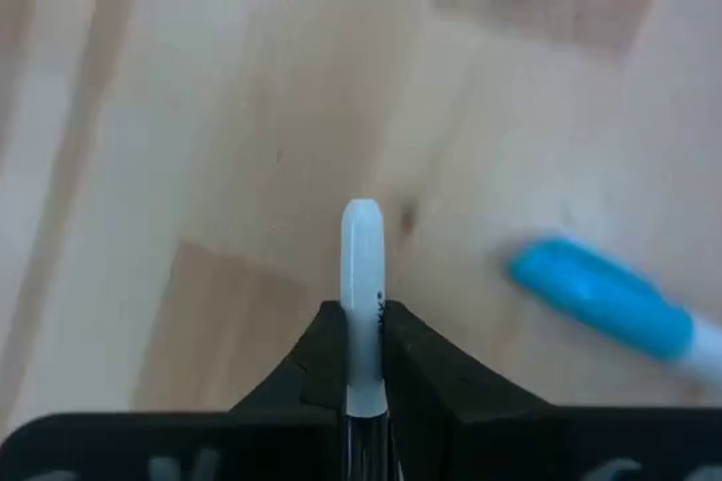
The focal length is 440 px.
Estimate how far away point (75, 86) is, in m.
0.11
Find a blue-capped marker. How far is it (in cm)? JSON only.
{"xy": [582, 282], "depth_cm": 8.5}
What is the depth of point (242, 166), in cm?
10.3
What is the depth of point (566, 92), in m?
0.09
